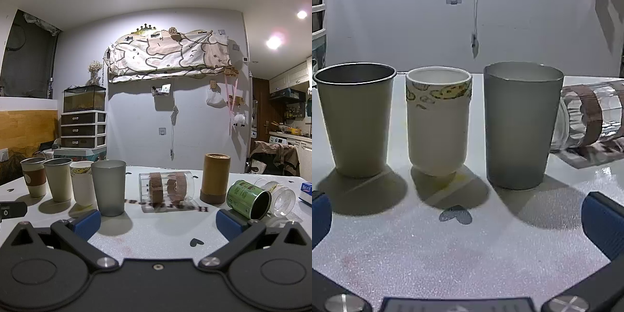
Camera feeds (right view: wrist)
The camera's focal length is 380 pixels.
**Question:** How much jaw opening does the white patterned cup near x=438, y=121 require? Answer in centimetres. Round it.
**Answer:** The white patterned cup near x=438, y=121: about 6 cm.

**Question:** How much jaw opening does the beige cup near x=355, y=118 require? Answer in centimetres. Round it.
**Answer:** The beige cup near x=355, y=118: about 6 cm.

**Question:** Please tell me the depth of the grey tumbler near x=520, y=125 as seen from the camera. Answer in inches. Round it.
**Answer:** It's 13 in away.

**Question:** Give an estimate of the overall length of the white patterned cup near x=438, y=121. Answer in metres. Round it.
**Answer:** About 0.11 m, I think.

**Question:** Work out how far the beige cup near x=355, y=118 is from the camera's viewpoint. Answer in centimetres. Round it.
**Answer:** Around 34 cm.

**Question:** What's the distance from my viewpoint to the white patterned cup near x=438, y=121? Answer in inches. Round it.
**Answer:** Close to 13 in.

